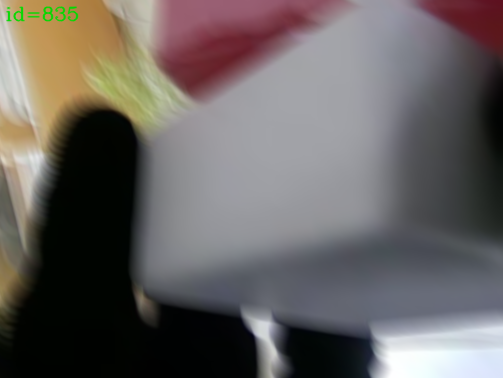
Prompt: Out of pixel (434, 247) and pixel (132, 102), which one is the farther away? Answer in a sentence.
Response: In this photo, of pixel (434, 247) and pixel (132, 102), the more distant one is pixel (132, 102).

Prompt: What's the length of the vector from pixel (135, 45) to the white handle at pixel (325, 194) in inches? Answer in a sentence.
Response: Measured point to point, pixel (135, 45) and the white handle at pixel (325, 194) are 25 in apart.

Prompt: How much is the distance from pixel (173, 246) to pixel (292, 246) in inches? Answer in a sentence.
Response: The distance separating pixel (173, 246) and pixel (292, 246) is roughly 1 in.

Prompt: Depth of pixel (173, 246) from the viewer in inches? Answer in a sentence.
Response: Pixel (173, 246) appears at a camera distance of 4 in.

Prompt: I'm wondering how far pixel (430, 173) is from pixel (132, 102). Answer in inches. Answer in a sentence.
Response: A string stretched from pixel (132, 102) to pixel (430, 173) would measure 24 in.

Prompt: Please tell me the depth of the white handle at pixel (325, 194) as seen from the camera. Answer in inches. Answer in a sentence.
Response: Seen from the camera, the white handle at pixel (325, 194) lies at a depth of 3 in.

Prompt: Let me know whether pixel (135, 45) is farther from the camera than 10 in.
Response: Yes.

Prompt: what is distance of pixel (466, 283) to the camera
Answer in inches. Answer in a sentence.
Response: The depth of pixel (466, 283) is 4 in.

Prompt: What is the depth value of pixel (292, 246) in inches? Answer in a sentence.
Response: The camera is separated from pixel (292, 246) by 3 in.

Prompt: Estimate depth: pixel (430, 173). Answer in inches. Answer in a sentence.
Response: As far as I can tell, pixel (430, 173) is 3 in from the camera.

